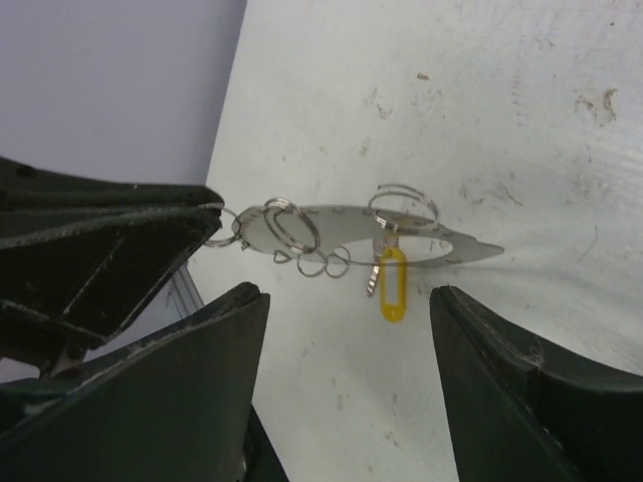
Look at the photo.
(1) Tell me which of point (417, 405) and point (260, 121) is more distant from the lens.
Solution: Point (260, 121)
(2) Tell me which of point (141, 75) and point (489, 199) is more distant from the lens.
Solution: Point (141, 75)
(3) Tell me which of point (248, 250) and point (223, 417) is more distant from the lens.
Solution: Point (248, 250)
